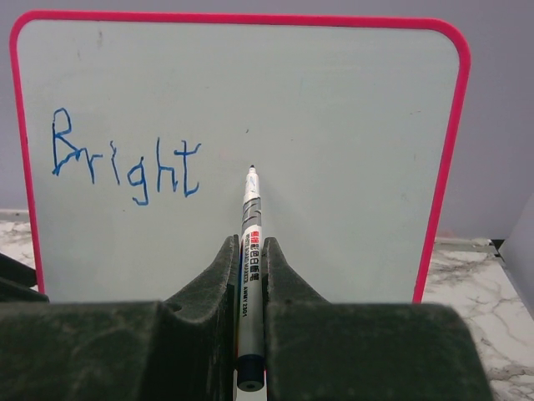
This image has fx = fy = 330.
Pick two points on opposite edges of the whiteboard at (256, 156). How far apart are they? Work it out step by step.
Physical span ~ 29.7 cm
Edges: (24, 156), (450, 157)
Apparent span = sqrt((450 - 24)**2 + (157 - 156)**2) = 426 px
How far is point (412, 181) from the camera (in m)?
0.20
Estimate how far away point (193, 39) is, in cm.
20.4
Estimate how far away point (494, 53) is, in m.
0.41
